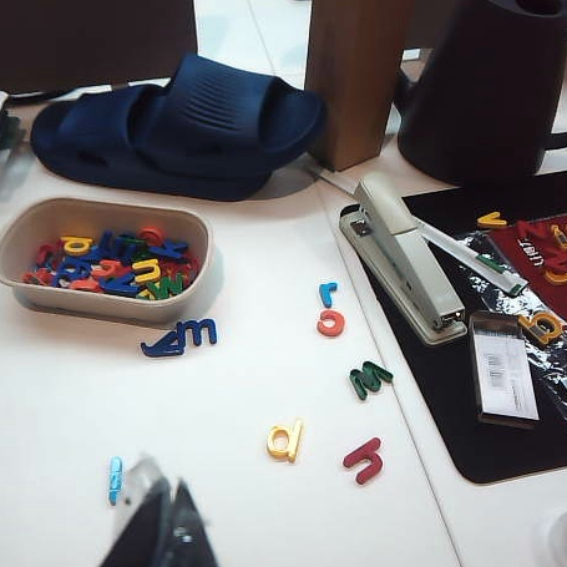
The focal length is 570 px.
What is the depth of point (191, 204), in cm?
59.1
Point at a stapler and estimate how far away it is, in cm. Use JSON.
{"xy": [405, 258], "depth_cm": 46.6}
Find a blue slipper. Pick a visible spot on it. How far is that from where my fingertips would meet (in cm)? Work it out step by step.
Where the fingertips would meet: pixel (169, 495), depth ≈ 9.6 cm
Blue slipper: pixel (177, 126), depth ≈ 54.3 cm
Ahead = object depth − fingertip depth = 54.3 − 9.6 = 44.7 cm
Right of the fingertips ≈ -3.4 cm
Down from the fingertips ≈ -17.9 cm
Distance = √(ahead² + right² + down²) = √(44.7² + (-3.4)² + (-17.9)²) = 48.3 cm
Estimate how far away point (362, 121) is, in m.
0.575
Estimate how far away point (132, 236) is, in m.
0.534
